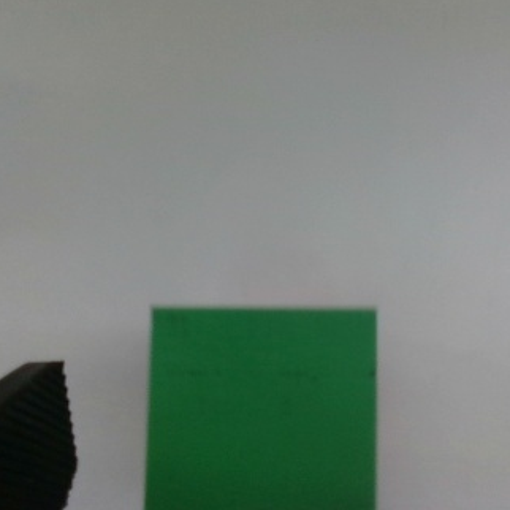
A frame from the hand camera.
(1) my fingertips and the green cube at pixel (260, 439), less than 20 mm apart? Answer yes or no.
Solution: No.
